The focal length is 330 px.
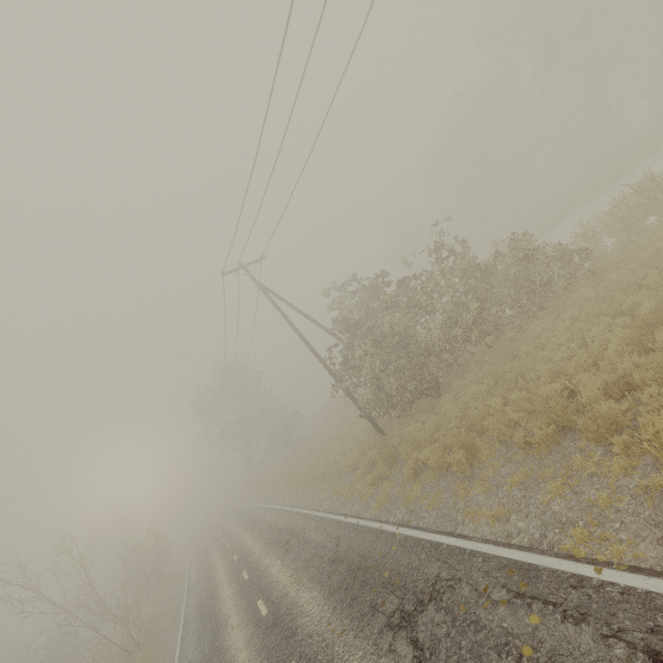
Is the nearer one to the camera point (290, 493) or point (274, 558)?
point (274, 558)

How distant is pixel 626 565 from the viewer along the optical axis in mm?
4121

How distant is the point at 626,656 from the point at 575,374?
629 cm

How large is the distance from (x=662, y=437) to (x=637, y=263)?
8.09 m

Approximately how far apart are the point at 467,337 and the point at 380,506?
7373 millimetres

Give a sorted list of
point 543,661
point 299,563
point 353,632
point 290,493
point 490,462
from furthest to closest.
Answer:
point 290,493 > point 299,563 > point 490,462 > point 353,632 > point 543,661

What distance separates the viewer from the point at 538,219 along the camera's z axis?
110 ft

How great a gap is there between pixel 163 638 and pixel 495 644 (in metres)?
22.0

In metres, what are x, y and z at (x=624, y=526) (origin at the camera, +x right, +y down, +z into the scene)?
(4.09, 2.73, 4.63)

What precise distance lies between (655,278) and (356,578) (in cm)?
1113

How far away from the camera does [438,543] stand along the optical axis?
7.03 meters

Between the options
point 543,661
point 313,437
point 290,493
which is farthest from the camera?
point 313,437

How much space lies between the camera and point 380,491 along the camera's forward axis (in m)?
12.0

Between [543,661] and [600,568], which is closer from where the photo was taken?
[543,661]

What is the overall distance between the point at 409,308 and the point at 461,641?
11132mm

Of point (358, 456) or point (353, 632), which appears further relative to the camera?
point (358, 456)

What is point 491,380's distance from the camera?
38.0ft

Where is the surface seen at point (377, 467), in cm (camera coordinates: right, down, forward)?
(184, 543, 1320)

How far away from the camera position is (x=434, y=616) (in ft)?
18.1

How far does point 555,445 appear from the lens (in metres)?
7.00

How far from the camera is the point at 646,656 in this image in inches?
129
